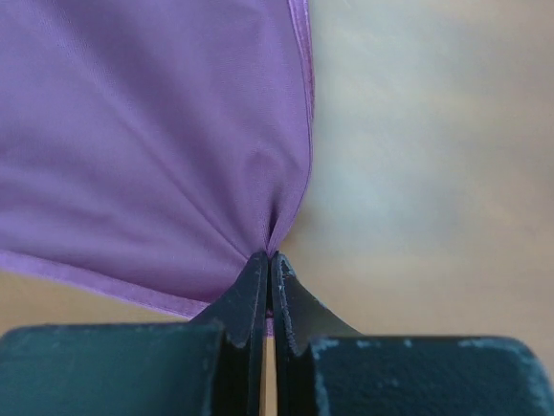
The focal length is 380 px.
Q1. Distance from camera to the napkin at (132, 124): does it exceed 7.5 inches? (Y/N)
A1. N

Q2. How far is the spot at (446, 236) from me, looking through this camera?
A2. about 6.9 inches

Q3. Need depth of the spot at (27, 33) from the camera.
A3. about 5.3 inches

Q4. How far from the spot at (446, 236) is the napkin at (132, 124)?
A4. about 5.7 inches

